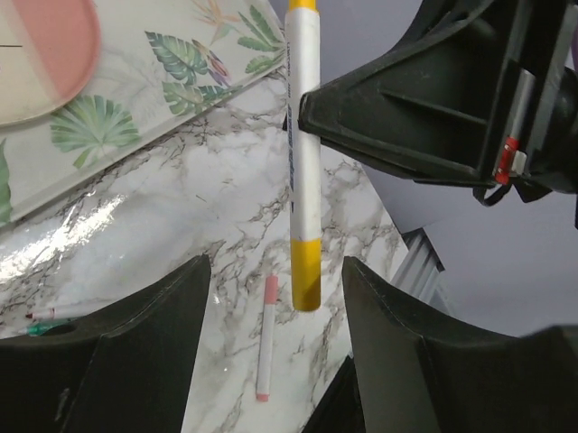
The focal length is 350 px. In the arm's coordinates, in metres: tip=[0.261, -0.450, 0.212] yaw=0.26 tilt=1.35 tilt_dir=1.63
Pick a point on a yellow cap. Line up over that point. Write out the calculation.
Yellow cap: pixel (305, 253)
Where the gripper would land: (276, 265)
Offset right in the picture ≈ 0.001 m
Offset up in the picture ≈ 0.002 m
Picture right, in the arm's axes = (cos(yaw), sin(yaw)) = (cos(0.26), sin(0.26)) = (0.966, 0.257)
Picture up, in the arm's axes = (-sin(yaw), cos(yaw)) = (-0.257, 0.966)
Move = offset right × picture right + offset up × picture up = 0.001 × (0.966, 0.257) + 0.002 × (-0.257, 0.966) = (0.000, 0.002) m
Goal = tip + move = (0.261, -0.450) + (0.000, 0.002) = (0.261, -0.448) m
Distance to move = √(0.000² + 0.002²) = 0.002 m
Lined up to begin with (within 0.02 m)? 0.002 < 0.02, so yes
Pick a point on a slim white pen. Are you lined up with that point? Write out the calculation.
Slim white pen: pixel (265, 352)
Where the gripper would land: (276, 265)
Offset right in the picture ≈ 0.143 m, ignoring height (the point only appears left of the landing spot because of the viewpoint)
Offset up in the picture ≈ -0.024 m
Picture right, in the arm's axes = (cos(yaw), sin(yaw)) = (cos(0.26), sin(0.26)) = (0.966, 0.257)
Picture up, in the arm's axes = (-sin(yaw), cos(yaw)) = (-0.257, 0.966)
Move = offset right × picture right + offset up × picture up = 0.143 × (0.966, 0.257) + (-0.024) × (-0.257, 0.966) = (0.144, 0.014) m
Goal = tip + move = (0.261, -0.450) + (0.144, 0.014) = (0.405, -0.436) m
Distance to move = √(0.144² + 0.014²) = 0.145 m
Lined up (within 0.02 m)? 0.145 ≥ 0.02, so no
